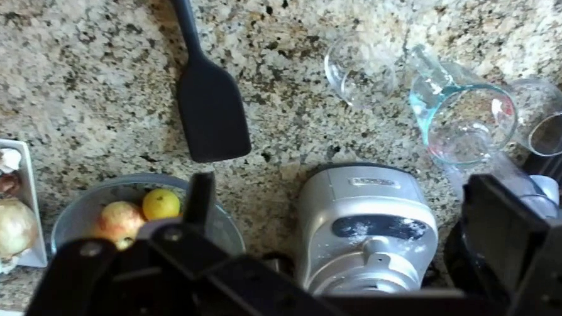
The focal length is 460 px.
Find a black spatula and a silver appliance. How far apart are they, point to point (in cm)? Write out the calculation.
Black spatula: at (210, 99), depth ≈ 66.4 cm
Silver appliance: at (366, 218), depth ≈ 64.8 cm
Difference across the image ≈ 27.9 cm
Depth difference = 66.4 − 64.8 = 1.6 cm
Straight-line distance = √(difference across the image² + depth difference²) = √(27.9² + 1.6²) = 27.9 cm
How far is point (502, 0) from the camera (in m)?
0.609
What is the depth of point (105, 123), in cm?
69.9
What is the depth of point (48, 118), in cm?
69.1
